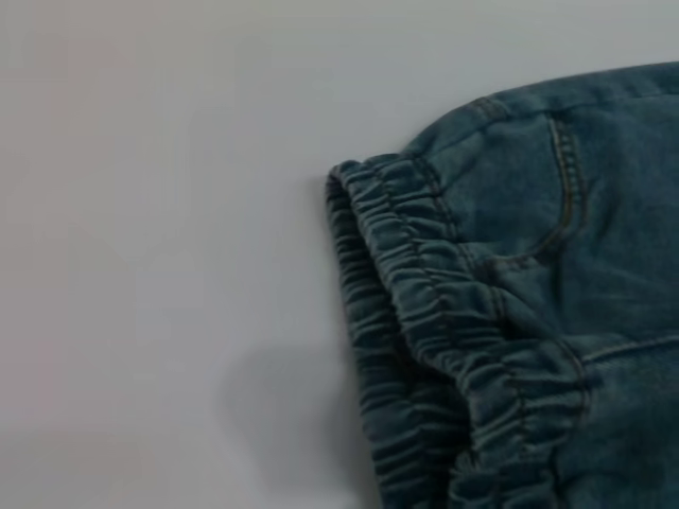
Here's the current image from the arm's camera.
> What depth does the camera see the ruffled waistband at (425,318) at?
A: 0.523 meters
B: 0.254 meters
B
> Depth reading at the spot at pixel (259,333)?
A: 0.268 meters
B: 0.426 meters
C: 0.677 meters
A
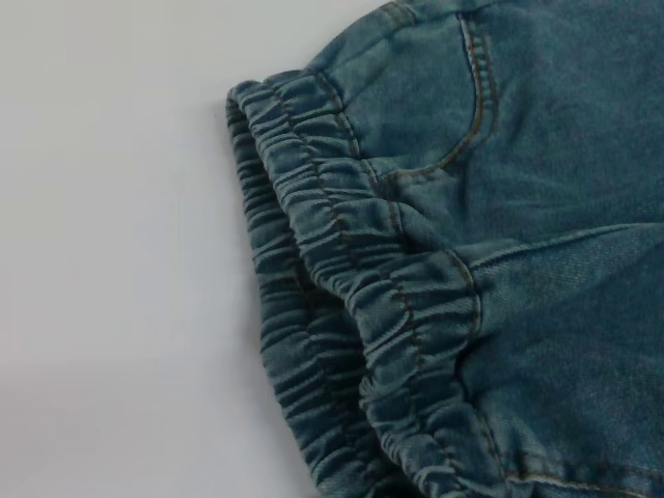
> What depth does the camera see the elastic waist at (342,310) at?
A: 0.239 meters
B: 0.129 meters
A
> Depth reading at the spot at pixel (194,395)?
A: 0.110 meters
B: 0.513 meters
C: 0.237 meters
C
